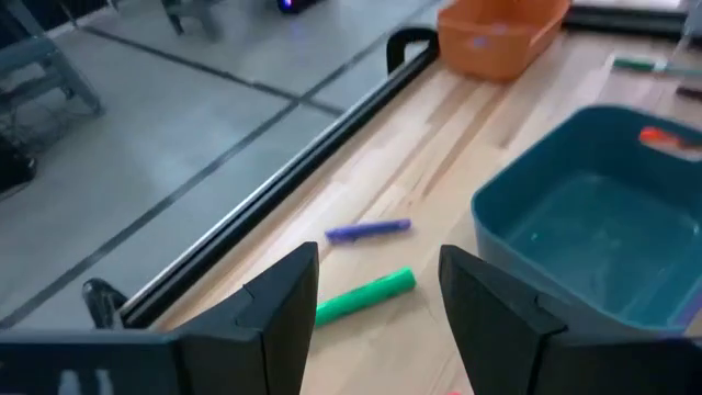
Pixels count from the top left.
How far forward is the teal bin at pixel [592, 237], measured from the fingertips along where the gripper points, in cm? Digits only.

19.7

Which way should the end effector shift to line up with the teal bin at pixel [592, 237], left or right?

right

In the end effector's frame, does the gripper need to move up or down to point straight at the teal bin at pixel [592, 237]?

down

